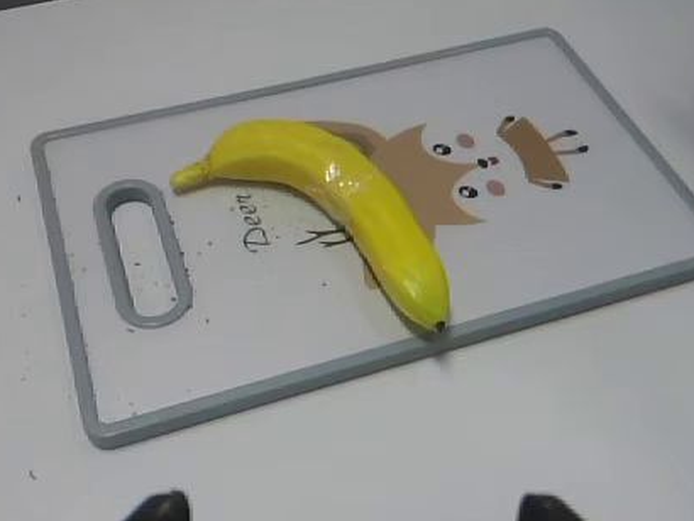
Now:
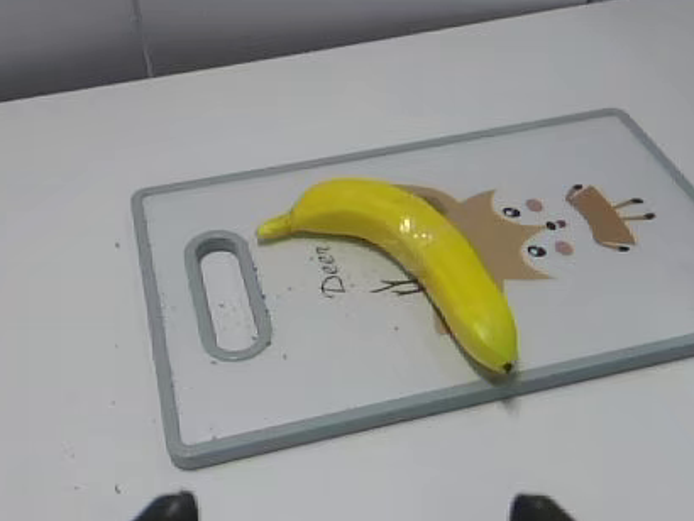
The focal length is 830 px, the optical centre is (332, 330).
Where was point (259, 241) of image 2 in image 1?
[175, 190]
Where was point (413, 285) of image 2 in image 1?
[341, 234]
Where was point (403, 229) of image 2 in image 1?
[328, 177]
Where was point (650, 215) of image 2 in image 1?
[584, 148]
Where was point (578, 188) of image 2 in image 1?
[510, 120]
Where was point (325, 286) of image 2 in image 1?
[248, 239]
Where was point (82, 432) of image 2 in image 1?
out of view
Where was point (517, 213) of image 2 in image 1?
[447, 151]
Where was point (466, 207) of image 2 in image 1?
[394, 144]
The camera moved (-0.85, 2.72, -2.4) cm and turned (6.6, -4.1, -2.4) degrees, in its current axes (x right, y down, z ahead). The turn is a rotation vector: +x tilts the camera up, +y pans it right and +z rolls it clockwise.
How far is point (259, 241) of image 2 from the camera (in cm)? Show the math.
Match in image 1: (175, 190)
Lens distortion: small
Without the rotation = (175, 190) rotated by (-6.6, 4.1, 2.4) degrees = (241, 283)
Parallax in y = 283 - 241 = 42 px
Pixels from centre = 283 - 330 = -47 px
Depth = (focal length · move down - pixels from centre · move ahead) / parallax = (830 · 2.72 - (-47) · (-2.4)) / 42 = (2257.6 - 112.8) / 42 = 2144.8 / 42 = 51.1 cm
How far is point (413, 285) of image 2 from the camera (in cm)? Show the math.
Match in image 1: (341, 234)
Lens distortion: small
Without the rotation = (341, 234) rotated by (-6.6, 4.1, 2.4) degrees = (402, 332)
Parallax in y = 332 - 285 = 47 px
Pixels from centre = 332 - 330 = 2 px
Depth = (focal length · move down - pixels from centre · move ahead) / parallax = (830 · 2.72 - 2 · (-2.4)) / 47 = (2257.6 - (-4.8)) / 47 = 2262.4 / 47 = 48.1 cm
